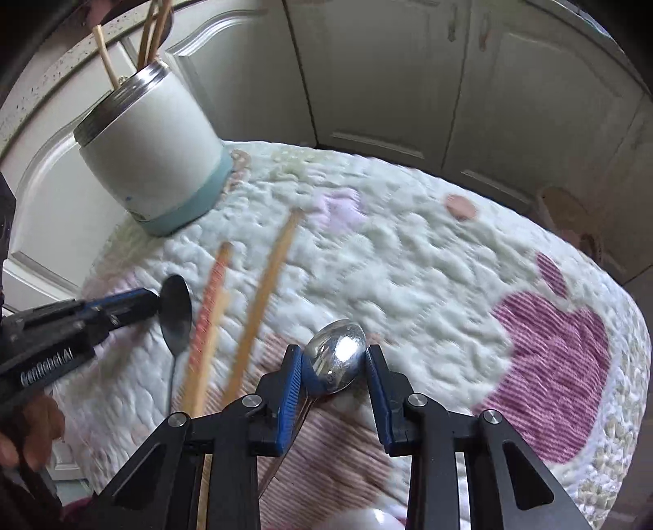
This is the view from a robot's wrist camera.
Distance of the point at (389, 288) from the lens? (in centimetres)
13.6 centimetres
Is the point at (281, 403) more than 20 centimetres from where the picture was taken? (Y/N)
N
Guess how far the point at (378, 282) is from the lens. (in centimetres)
13.8 centimetres
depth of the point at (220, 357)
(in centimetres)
13.2 centimetres
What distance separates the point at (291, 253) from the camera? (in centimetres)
15.1 centimetres
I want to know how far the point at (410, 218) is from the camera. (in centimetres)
14.7 centimetres
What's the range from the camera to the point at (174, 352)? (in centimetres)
13.9 centimetres
